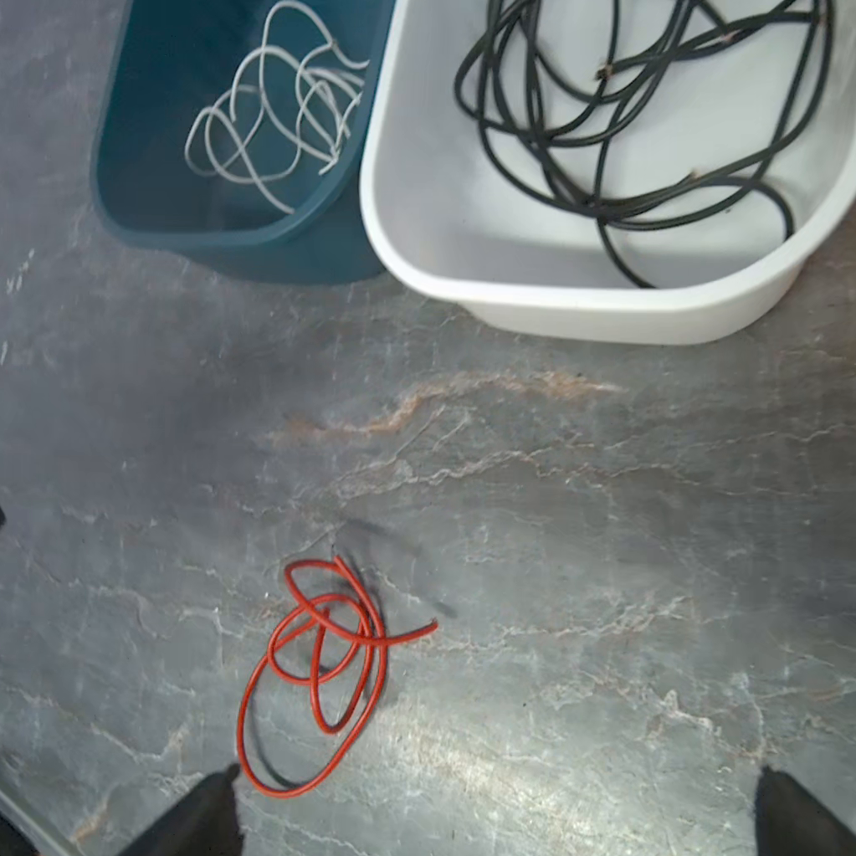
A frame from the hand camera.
> With the teal bin located at (187, 214) as the goal, is the required motion of the white bin located at (505, 256) to the left or to the right in the image? Answer in JSON.
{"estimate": "left"}
> If the gripper has to avoid the teal bin located at (187, 214), which way should it move vertically in the image, up or down? Answer in JSON.
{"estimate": "down"}
